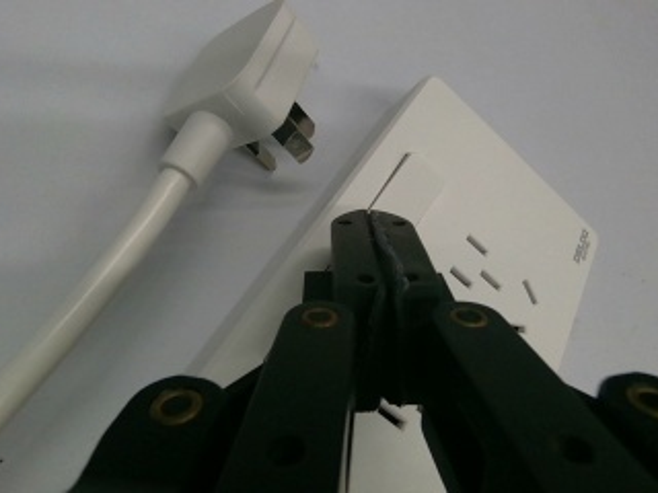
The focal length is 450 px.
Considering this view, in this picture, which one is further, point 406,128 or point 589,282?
point 589,282

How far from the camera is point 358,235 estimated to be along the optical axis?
9.3cm

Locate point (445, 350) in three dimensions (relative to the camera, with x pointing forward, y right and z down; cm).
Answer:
(6.9, 1.8, 1.6)

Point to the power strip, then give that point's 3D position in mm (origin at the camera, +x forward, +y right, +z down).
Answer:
(498, 255), at (133, 51, 3)

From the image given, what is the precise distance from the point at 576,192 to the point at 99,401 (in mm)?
197

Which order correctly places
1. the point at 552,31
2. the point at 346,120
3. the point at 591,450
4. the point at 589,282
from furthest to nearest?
the point at 552,31
the point at 589,282
the point at 346,120
the point at 591,450

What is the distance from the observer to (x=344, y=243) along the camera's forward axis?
0.296ft

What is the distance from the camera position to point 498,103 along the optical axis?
19.1 centimetres

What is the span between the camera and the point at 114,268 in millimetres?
91

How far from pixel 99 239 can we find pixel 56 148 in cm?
2.6

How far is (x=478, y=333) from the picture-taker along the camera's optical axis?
0.228ft

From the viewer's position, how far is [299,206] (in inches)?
5.48

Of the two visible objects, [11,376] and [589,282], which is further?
[589,282]

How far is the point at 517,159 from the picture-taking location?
0.148 m

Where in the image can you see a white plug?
(245, 87)

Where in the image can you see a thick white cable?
(87, 309)

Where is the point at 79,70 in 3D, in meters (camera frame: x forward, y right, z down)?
(0.123, -0.069, -0.048)

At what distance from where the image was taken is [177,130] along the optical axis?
0.388 feet

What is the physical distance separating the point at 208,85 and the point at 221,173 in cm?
3.0

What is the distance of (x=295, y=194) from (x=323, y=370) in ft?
0.280
